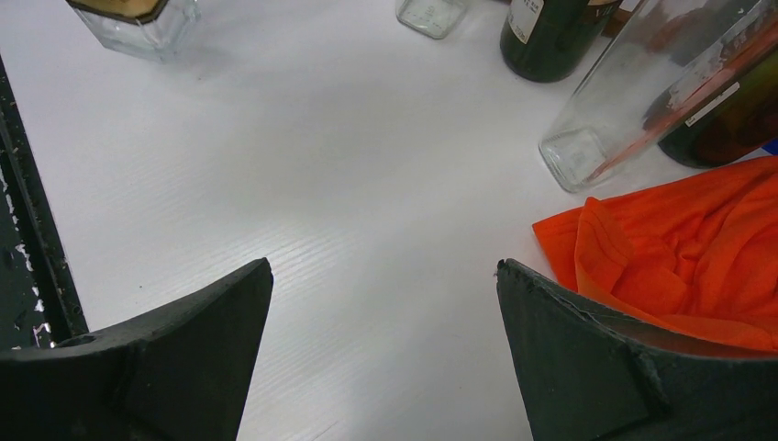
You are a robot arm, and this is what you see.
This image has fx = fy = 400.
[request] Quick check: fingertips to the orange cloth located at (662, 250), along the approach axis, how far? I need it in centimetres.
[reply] Approx. 7.6 centimetres.
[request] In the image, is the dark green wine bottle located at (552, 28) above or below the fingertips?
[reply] The dark green wine bottle located at (552, 28) appears above the fingertips in the image.
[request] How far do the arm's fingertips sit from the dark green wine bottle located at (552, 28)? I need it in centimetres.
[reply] 24.4 centimetres from the fingertips.
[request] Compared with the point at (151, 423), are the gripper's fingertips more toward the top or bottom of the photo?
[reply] The gripper's fingertips are closer to the top edge than the point at (151, 423).
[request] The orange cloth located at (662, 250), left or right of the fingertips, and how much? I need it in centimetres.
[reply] Maybe 19.3 centimetres to the right.
